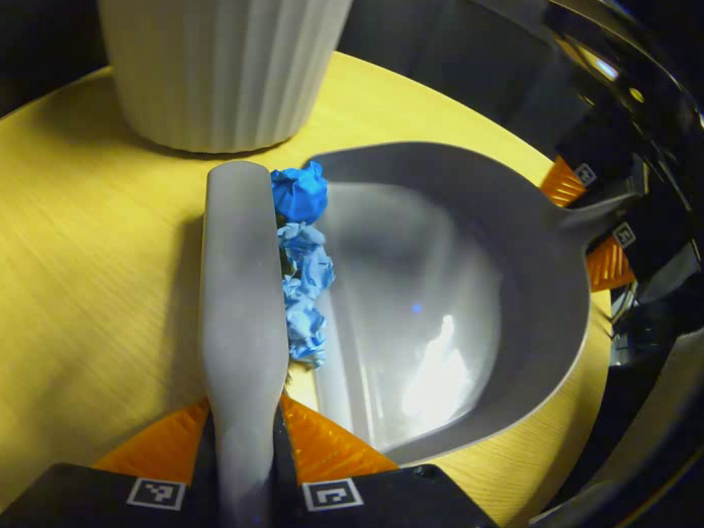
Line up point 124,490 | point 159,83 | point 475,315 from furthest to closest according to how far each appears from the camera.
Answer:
point 475,315 → point 159,83 → point 124,490

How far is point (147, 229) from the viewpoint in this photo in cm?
17.1

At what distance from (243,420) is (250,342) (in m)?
0.032

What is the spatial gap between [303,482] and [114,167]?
0.253 meters

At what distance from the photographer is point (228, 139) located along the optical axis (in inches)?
8.00

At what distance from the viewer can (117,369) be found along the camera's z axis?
0.125 m

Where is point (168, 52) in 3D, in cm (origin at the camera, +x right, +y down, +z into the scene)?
(-9.2, -14.2, 12.6)

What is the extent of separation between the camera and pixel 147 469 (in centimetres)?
6.5

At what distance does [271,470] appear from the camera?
0.284 ft

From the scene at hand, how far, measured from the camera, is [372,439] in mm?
151

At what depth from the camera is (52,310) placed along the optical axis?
0.402 feet

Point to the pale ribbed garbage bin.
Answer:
(228, 16)

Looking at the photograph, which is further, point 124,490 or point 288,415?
point 288,415

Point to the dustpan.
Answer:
(511, 289)

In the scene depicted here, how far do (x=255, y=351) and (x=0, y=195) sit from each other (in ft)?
0.828

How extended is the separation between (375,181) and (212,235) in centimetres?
14.2

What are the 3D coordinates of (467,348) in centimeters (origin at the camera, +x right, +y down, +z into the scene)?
(7.8, 6.0, 19.6)

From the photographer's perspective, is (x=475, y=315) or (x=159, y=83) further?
(x=475, y=315)

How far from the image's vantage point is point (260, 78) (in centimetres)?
16.6

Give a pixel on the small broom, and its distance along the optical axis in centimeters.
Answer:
(241,289), 11.7 centimeters
